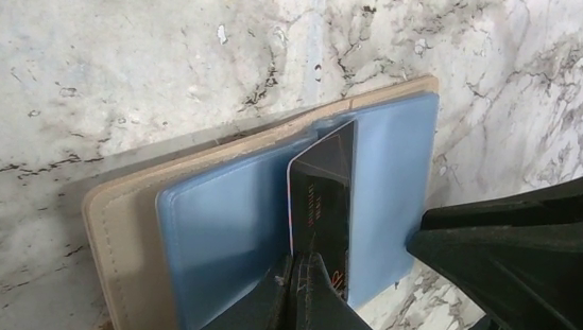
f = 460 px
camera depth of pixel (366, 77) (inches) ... 7
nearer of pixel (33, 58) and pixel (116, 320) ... pixel (33, 58)
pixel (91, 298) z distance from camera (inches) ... 5
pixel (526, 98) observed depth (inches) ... 11
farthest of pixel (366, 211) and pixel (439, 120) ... pixel (439, 120)
